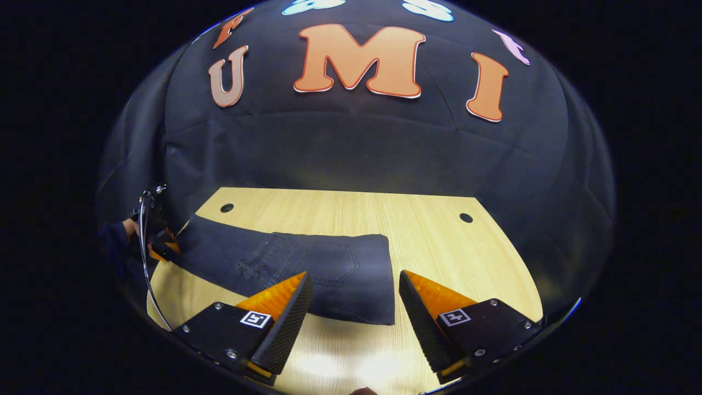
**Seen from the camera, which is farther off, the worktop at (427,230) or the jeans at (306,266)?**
worktop

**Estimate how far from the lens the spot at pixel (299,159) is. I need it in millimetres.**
582

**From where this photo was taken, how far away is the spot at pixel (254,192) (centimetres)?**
64.8

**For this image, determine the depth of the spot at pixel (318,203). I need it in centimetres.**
60.1

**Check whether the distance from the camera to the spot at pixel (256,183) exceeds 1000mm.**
no

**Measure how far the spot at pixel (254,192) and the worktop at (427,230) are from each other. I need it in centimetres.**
66.7

